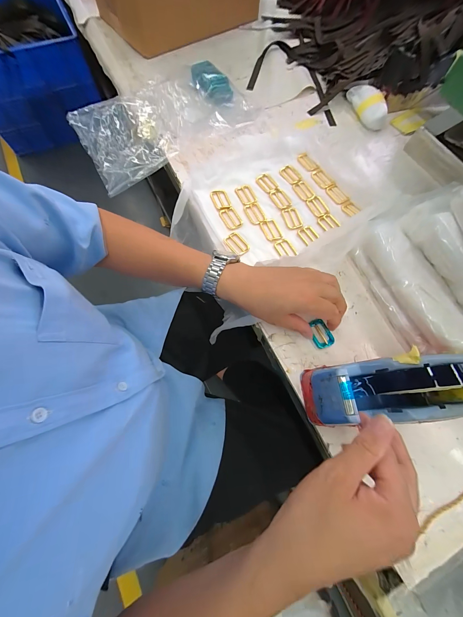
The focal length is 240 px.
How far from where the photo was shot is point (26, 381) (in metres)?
0.180

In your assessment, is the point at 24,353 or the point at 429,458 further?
the point at 429,458

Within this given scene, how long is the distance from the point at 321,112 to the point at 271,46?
0.255 meters

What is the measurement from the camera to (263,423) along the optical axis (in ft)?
1.535

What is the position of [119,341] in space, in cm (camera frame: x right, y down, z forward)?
(-13.6, 4.0, 29.3)

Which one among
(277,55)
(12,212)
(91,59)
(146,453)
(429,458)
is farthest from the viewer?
(91,59)

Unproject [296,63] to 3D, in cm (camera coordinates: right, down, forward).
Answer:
(16.5, -62.1, 61.1)

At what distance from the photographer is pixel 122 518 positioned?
224 mm

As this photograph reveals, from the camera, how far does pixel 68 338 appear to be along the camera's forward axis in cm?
21.5

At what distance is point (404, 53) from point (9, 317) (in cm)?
78.7

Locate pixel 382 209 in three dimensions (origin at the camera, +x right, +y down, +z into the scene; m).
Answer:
(0.236, -0.156, 0.379)

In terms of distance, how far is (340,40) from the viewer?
60.6 cm

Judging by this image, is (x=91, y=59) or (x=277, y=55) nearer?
(x=277, y=55)

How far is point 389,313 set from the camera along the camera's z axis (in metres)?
0.371

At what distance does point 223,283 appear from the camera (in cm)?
32.6

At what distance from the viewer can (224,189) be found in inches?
18.21

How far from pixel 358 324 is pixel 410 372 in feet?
0.341

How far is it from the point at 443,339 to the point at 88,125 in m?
0.761

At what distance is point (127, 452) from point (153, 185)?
3.919ft

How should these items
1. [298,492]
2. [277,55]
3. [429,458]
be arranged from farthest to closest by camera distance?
[277,55] → [429,458] → [298,492]

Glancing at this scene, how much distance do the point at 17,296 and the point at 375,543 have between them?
32.0 cm

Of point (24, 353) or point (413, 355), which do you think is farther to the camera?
point (413, 355)

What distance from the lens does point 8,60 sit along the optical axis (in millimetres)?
1179
